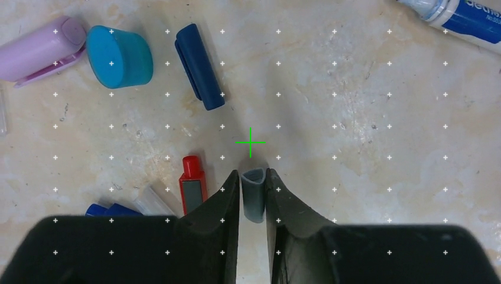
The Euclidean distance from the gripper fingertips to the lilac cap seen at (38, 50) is 4.8 inches.
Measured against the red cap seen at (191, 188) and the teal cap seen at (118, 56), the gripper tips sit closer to the red cap.
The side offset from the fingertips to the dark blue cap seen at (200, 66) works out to 1.1 inches to the left.
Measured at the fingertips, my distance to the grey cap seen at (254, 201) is 0.9 inches.
